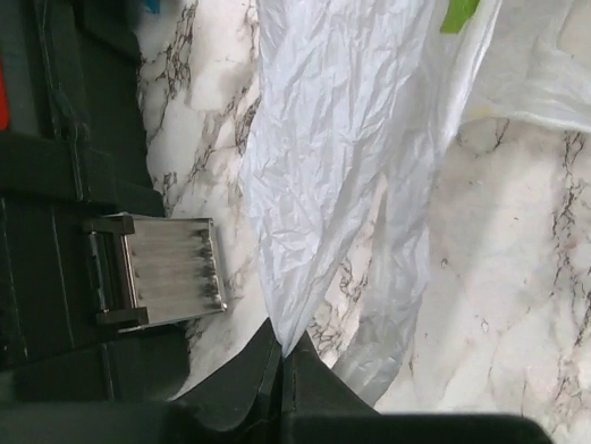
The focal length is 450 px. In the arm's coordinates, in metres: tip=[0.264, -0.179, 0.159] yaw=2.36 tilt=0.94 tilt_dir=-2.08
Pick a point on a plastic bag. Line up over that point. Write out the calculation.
Plastic bag: at (365, 82)
Where the gripper would land: (370, 309)
Gap right in the picture: about 0.032 m
Gap up in the picture: about 0.073 m
Picture right, in the arm's axes = (cos(yaw), sin(yaw)) = (cos(2.36), sin(2.36)) = (-0.710, 0.704)
Picture up, in the arm's axes = (-sin(yaw), cos(yaw)) = (-0.704, -0.710)
Move = gap right * picture right + gap up * picture up = 0.032 * (-0.710, 0.704) + 0.073 * (-0.704, -0.710) = (-0.074, -0.029) m
New position = tip + move = (0.264, -0.179) + (-0.074, -0.029) = (0.190, -0.208) m
Distance to move = sqrt((-0.074)^2 + (-0.029)^2) = 0.079 m
Lined up before moving (within 0.02 m)? 0.079 >= 0.02, so no
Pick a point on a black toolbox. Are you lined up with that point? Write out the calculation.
Black toolbox: at (41, 136)
Where the gripper would land: (370, 309)
Gap right in the picture: about -0.135 m
Gap up in the picture: about 0.088 m
Picture right, in the arm's axes = (cos(yaw), sin(yaw)) = (cos(2.36), sin(2.36)) = (-0.710, 0.704)
Picture up, in the arm's axes = (-sin(yaw), cos(yaw)) = (-0.704, -0.710)
Move = gap right * picture right + gap up * picture up = -0.135 * (-0.710, 0.704) + 0.088 * (-0.704, -0.710) = (0.034, -0.158) m
New position = tip + move = (0.264, -0.179) + (0.034, -0.158) = (0.298, -0.337) m
Distance to move = sqrt(0.034^2 + (-0.158)^2) = 0.162 m
Lined up (within 0.02 m)? 0.162 >= 0.02, so no
